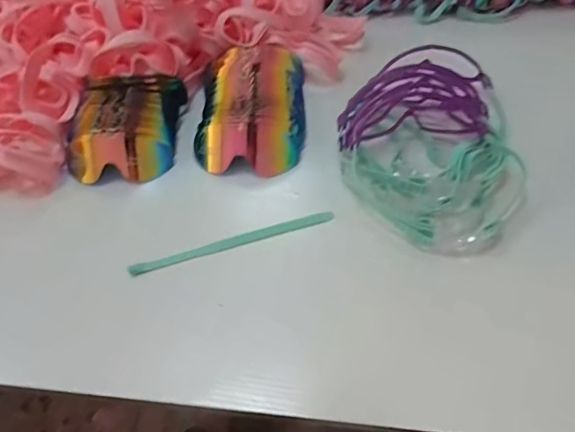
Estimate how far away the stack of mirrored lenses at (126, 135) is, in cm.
56.4
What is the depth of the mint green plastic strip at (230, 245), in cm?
45.7
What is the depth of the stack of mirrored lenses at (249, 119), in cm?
58.8
